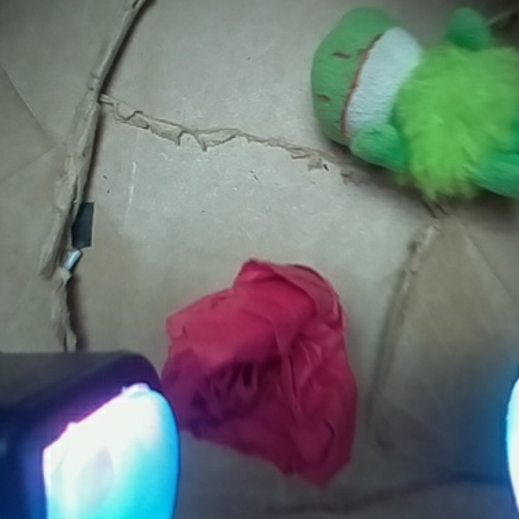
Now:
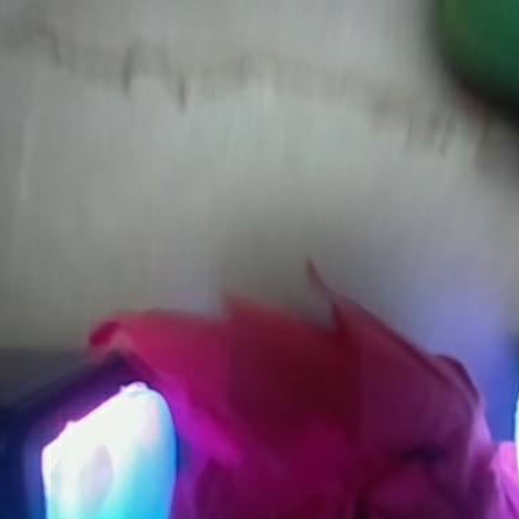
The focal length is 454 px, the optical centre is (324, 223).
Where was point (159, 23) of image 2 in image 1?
[194, 110]
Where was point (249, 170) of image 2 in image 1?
[233, 179]
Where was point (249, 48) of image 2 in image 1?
[235, 123]
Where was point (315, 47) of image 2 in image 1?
[265, 123]
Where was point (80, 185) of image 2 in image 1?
[155, 183]
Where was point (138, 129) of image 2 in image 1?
[183, 159]
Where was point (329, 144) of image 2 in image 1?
[270, 168]
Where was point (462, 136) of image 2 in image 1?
[332, 165]
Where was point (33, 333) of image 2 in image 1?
[129, 251]
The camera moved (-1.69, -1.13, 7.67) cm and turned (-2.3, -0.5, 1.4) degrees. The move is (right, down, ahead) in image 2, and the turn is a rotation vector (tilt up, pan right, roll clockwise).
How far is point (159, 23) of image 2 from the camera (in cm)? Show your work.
Same point in image 1: (194, 110)
Lens distortion: small
Without the rotation = (194, 110) rotated by (2.3, 0.5, -1.4) degrees = (194, 94)
Parallax in y = 94 - 23 = 71 px
Pixels from centre = 94 - 223 = -129 px
Depth = (focal length · move down - pixels from centre · move ahead) / parallax = (454 · (-1.13) - (-129) · 7.67) / 71 = (-513.02 - (-989.43)) / 71 = 476.41 / 71 = 6.7 cm
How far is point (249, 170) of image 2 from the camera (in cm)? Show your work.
Same point in image 1: (233, 179)
Lens distortion: small
Without the rotation = (233, 179) rotated by (2.3, 0.5, -1.4) degrees = (235, 163)
Parallax in x = 235 - 249 = -14 px
Pixels from centre = 235 - 324 = -89 px
Depth = (focal length · move right - pixels from centre · move ahead) / parallax = (454 · (-1.69) - (-89) · 7.67) / (-14) = (-767.26 - (-682.63)) / (-14) = -84.63 / (-14) = 6.0 cm
